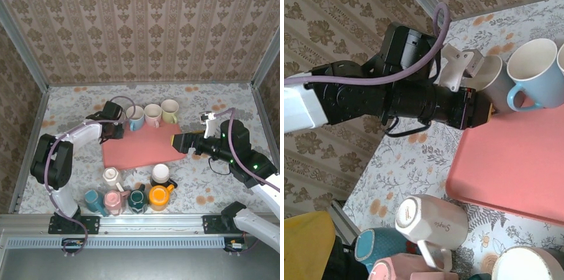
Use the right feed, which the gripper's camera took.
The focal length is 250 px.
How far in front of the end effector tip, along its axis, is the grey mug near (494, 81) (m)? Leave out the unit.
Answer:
0.349
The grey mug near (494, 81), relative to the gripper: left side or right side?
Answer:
right
